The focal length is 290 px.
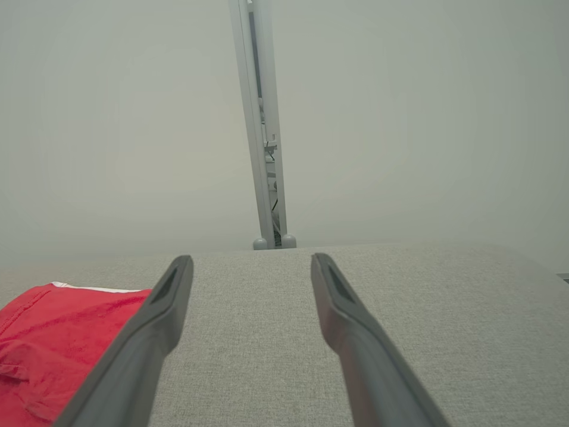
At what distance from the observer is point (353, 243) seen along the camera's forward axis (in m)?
0.806

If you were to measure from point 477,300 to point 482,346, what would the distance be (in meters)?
0.076

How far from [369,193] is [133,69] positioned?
1.998 ft

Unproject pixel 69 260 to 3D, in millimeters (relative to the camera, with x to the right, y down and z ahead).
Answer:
(-646, 139, 800)

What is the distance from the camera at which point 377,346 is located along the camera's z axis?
7.1 cm

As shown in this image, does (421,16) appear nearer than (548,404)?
No

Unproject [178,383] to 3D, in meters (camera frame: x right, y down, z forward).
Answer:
(-0.096, 0.155, 0.246)

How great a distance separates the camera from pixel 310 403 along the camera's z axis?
0.229m

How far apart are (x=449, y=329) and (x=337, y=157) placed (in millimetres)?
482

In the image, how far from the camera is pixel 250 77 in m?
0.647

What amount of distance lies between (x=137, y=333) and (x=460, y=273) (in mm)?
424

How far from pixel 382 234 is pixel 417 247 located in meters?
0.321

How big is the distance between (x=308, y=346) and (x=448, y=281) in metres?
0.206

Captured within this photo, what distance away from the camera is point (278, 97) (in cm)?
66.3

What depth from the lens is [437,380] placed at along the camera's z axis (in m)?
0.248

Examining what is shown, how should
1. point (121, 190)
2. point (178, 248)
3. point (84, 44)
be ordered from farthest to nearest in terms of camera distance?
point (178, 248) > point (121, 190) > point (84, 44)

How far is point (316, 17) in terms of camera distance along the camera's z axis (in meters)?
0.606

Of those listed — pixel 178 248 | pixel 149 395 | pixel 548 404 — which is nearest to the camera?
pixel 149 395

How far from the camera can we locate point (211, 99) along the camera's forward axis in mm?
657

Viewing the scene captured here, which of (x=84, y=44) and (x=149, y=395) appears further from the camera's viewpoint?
(x=84, y=44)

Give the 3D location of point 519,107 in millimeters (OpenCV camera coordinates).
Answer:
(488, -220, 673)

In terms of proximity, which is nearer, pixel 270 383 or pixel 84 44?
pixel 270 383

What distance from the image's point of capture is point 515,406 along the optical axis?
0.738 feet
